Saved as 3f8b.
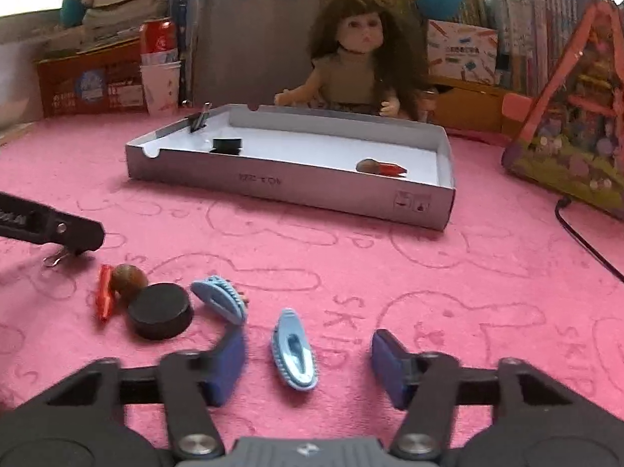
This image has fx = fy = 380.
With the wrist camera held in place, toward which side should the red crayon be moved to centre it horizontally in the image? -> right
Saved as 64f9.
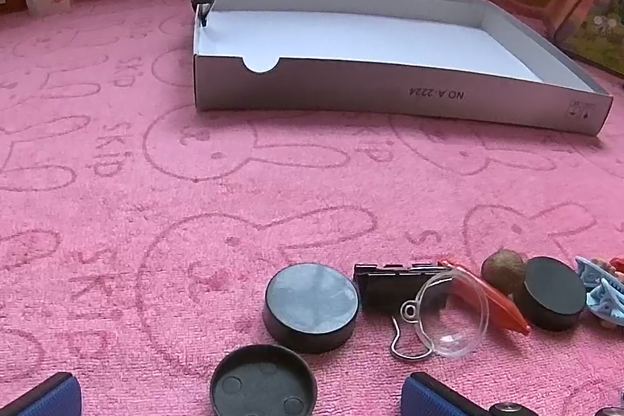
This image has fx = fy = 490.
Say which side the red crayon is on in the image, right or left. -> right
